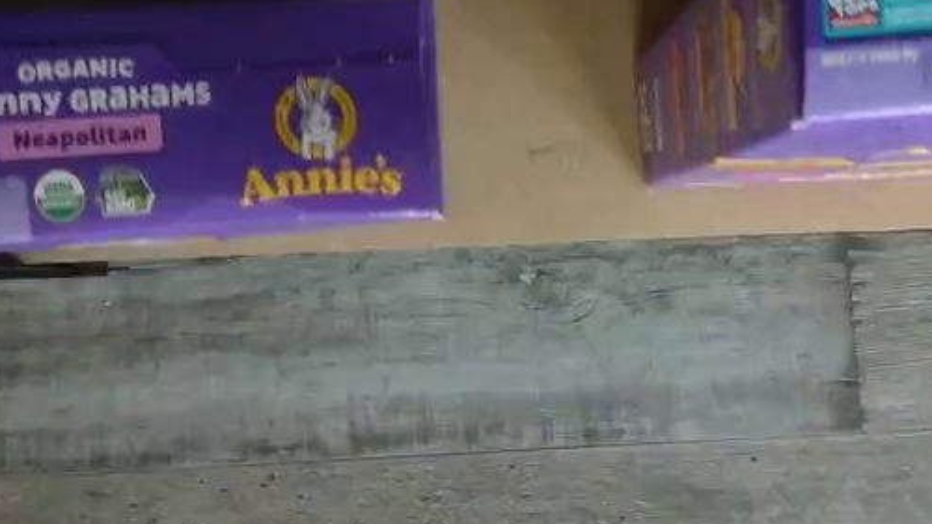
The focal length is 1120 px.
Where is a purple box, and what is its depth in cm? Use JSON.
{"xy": [243, 118], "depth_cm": 21.6}
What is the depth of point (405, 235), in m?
0.42
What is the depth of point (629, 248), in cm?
48.6
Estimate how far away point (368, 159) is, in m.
0.22
